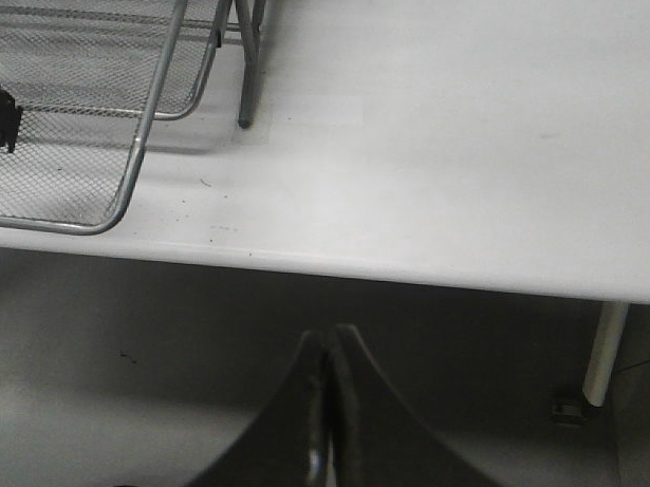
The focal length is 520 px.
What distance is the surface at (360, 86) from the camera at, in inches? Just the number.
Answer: 17.3
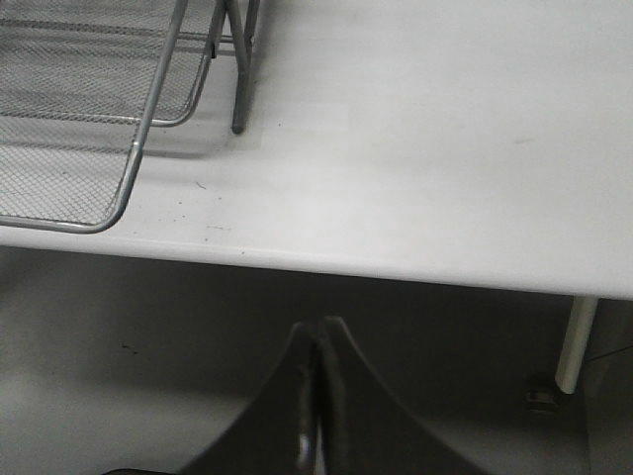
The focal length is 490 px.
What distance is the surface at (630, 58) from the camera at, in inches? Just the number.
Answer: 17.5
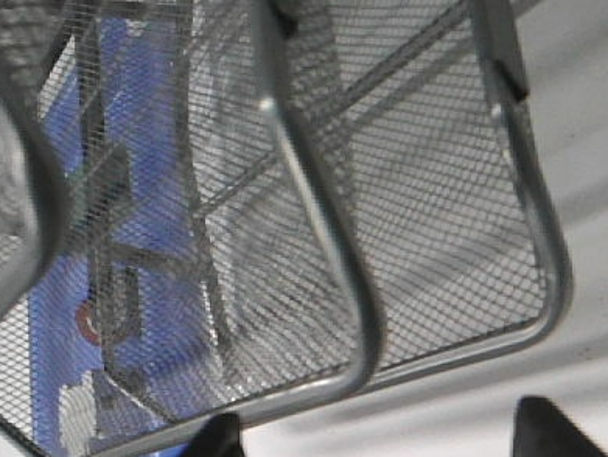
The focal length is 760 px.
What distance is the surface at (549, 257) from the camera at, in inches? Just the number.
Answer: 6.7
